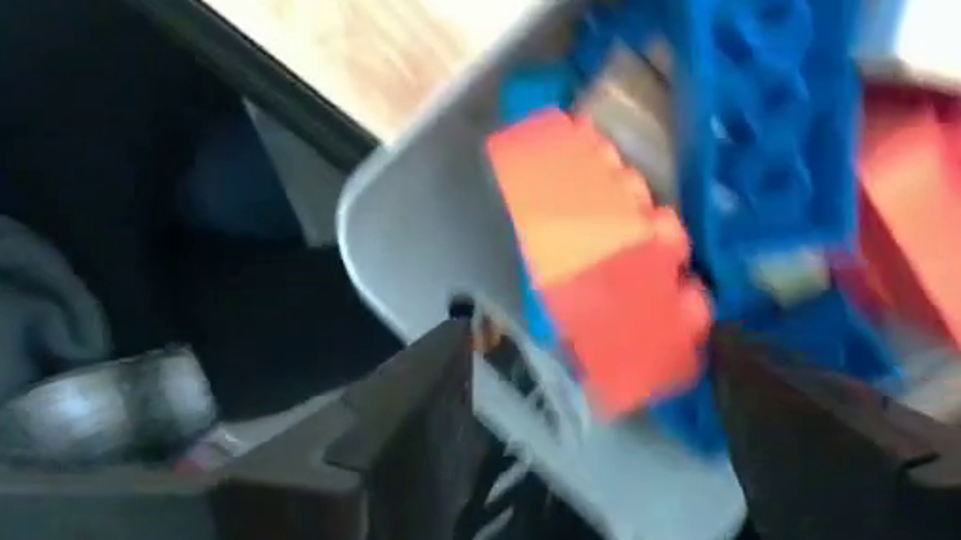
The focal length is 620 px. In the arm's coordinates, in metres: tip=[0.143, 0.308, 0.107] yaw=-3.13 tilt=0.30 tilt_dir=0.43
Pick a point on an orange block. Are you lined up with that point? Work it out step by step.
Orange block: pixel (952, 273)
Where the gripper would land: (611, 306)
Gap right in the picture: about 0.067 m
Gap up in the picture: about 0.002 m
Picture right, in the arm's axes = (cos(yaw), sin(yaw)) = (cos(-3.13), sin(-3.13)) = (-1.000, -0.012)
Picture up, in the arm's axes = (-sin(yaw), cos(yaw)) = (0.012, -1.000)
Move = gap right * picture right + gap up * picture up = 0.067 * (-1.000, -0.012) + 0.002 * (0.012, -1.000) = (-0.067, -0.003) m
Goal = tip + move = (0.143, 0.308) + (-0.067, -0.003) = (0.076, 0.305) m
Distance to move = sqrt((-0.067)^2 + (-0.003)^2) = 0.067 m
Lined up (within 0.02 m)? 0.067 >= 0.02, so no
